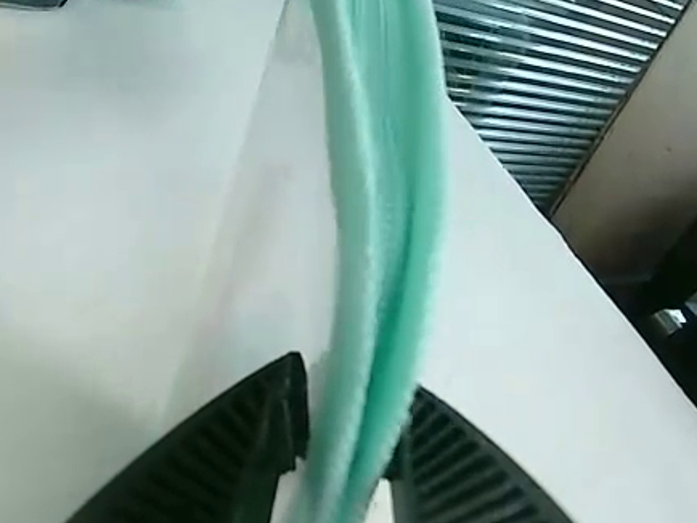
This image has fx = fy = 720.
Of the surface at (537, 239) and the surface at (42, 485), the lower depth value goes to the surface at (42, 485).
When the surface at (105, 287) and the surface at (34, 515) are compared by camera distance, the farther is the surface at (105, 287).
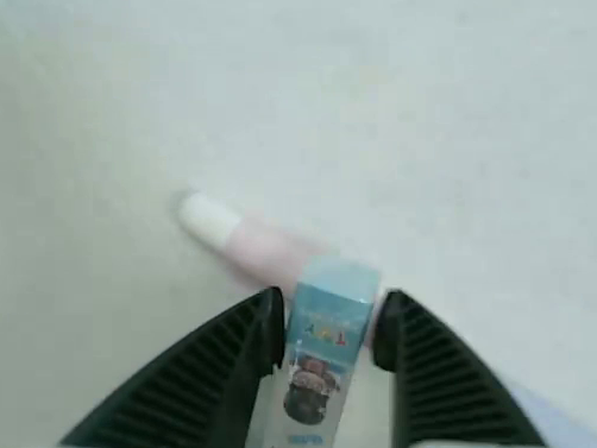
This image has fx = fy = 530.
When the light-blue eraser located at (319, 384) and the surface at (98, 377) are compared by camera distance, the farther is the surface at (98, 377).
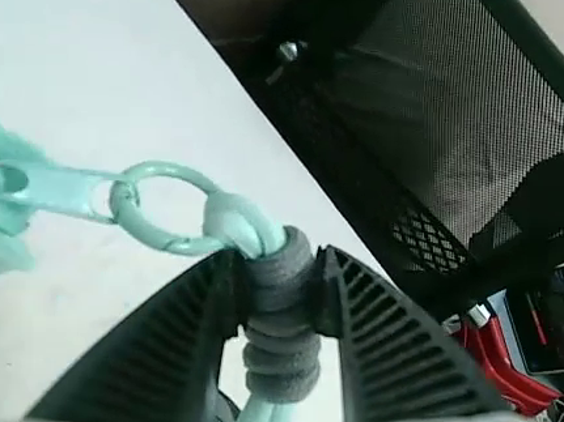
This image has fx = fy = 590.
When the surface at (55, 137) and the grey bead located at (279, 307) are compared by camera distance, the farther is the surface at (55, 137).
